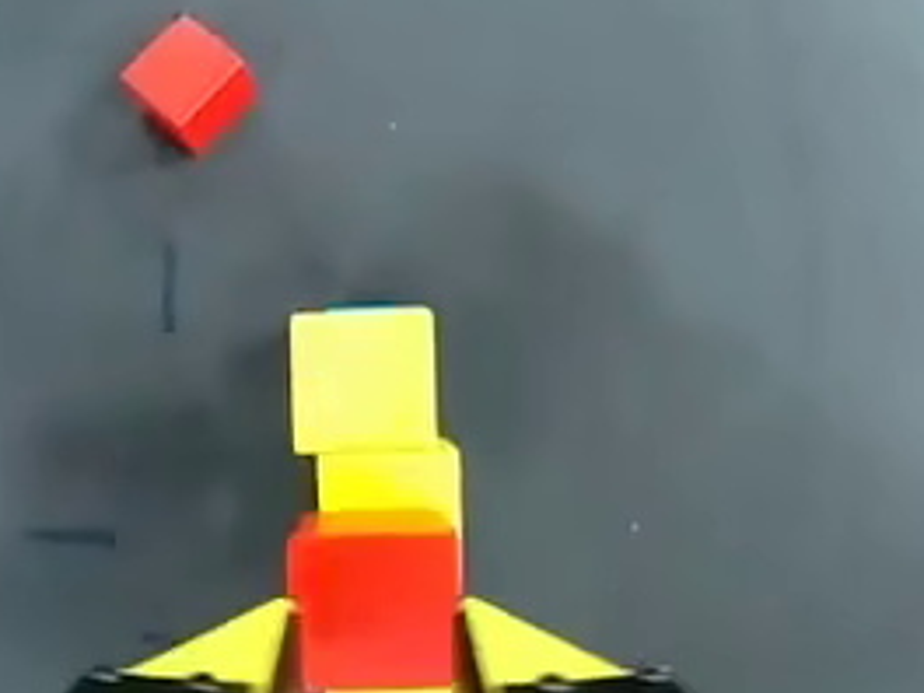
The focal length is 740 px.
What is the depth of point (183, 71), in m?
0.223
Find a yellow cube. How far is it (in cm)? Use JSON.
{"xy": [365, 393], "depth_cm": 15.5}
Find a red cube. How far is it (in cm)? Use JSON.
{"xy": [187, 78], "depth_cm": 22.3}
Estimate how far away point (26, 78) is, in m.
0.252
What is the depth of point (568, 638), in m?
0.236
